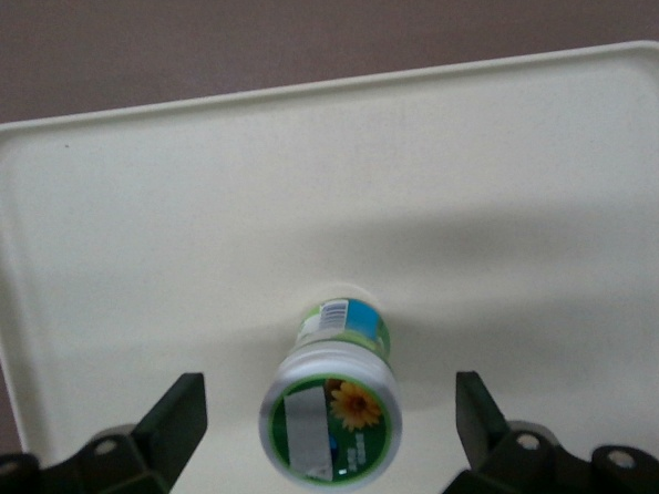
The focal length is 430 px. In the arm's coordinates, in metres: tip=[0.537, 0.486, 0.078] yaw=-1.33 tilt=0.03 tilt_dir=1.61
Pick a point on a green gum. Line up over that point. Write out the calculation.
Green gum: pixel (330, 418)
Spot straight below the gripper: (333, 373)
Gap right in the picture: about -0.002 m
Gap up in the picture: about -0.017 m
Picture right, in the arm's axes = (cos(yaw), sin(yaw)) = (cos(-1.33), sin(-1.33)) = (0.238, -0.971)
Picture up, in the arm's axes = (-sin(yaw), cos(yaw)) = (0.971, 0.238)
Move = gap right * picture right + gap up * picture up = -0.002 * (0.238, -0.971) + (-0.017) * (0.971, 0.238) = (-0.017, -0.002) m
Target = tip + move = (0.537, 0.486) + (-0.017, -0.002) = (0.520, 0.484) m
Length of the move = sqrt((-0.017)^2 + (-0.002)^2) = 0.017 m
Lined up to begin with (within 0.02 m)? 0.017 < 0.02, so yes
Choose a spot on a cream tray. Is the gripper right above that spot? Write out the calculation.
Cream tray: pixel (466, 183)
Spot straight below the gripper: (333, 373)
Gap right in the picture: about 0.066 m
Gap up in the picture: about 0.066 m
Picture right, in the arm's axes = (cos(yaw), sin(yaw)) = (cos(-1.33), sin(-1.33)) = (0.238, -0.971)
Picture up, in the arm's axes = (-sin(yaw), cos(yaw)) = (0.971, 0.238)
Move = gap right * picture right + gap up * picture up = 0.066 * (0.238, -0.971) + 0.066 * (0.971, 0.238) = (0.080, -0.048) m
Target = tip + move = (0.537, 0.486) + (0.080, -0.048) = (0.617, 0.438) m
Length of the move = sqrt(0.080^2 + (-0.048)^2) = 0.093 m
Lined up (within 0.02 m)? 0.093 >= 0.02, so no
